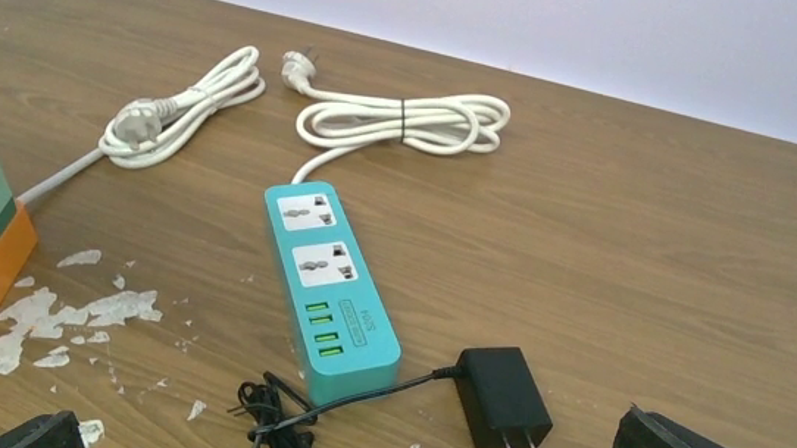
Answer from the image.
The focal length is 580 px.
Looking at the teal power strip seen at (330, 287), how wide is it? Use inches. 1.9 inches
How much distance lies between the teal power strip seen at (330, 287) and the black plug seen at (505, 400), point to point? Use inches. 4.4 inches
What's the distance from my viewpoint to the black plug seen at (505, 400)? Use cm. 28.9 centimeters
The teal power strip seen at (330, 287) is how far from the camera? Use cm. 33.1 centimeters
